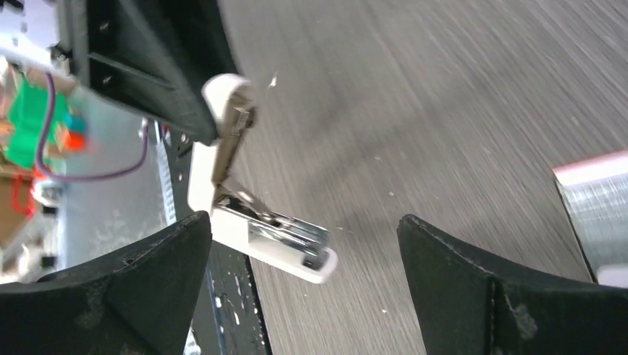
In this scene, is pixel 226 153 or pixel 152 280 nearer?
pixel 152 280

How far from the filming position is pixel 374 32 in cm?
30.7

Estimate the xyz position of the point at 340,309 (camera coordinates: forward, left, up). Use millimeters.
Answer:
(279, -26, -112)

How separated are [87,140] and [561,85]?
77.2cm

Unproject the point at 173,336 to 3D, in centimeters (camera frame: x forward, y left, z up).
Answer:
(10.8, 4.6, -5.3)

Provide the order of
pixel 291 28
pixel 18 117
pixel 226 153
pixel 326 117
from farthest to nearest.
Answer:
pixel 18 117
pixel 291 28
pixel 326 117
pixel 226 153

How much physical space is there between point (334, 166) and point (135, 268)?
23.6 centimetres

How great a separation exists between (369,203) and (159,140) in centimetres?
36.3

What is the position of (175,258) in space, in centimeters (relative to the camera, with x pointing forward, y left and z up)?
(10.9, 4.6, -2.6)

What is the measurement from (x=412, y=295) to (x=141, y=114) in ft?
0.565

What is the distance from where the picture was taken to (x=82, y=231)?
59.2cm

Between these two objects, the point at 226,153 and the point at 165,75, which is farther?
the point at 226,153

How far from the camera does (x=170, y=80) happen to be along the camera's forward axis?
172mm

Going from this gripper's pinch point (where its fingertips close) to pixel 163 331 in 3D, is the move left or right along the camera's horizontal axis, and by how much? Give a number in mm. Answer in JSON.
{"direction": "left", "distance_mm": 43}

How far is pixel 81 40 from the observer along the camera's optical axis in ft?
0.546

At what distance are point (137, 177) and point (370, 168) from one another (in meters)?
0.400

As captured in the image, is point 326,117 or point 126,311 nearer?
point 126,311

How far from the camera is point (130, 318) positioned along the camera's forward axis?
0.270 ft

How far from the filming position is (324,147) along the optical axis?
1.042ft

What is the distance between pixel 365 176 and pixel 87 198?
574 mm

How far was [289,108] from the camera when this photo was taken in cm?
35.4

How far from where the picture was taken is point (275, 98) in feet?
1.205

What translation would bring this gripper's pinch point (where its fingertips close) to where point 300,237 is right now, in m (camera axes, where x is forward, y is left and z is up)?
(0.060, 0.003, -0.018)

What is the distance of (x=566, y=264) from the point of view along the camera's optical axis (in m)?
0.198

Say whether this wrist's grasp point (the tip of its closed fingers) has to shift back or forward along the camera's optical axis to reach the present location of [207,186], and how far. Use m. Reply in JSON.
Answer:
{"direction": "forward", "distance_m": 0.057}

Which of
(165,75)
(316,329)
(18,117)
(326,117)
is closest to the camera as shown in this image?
(165,75)

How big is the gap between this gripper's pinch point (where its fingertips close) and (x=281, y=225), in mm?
67
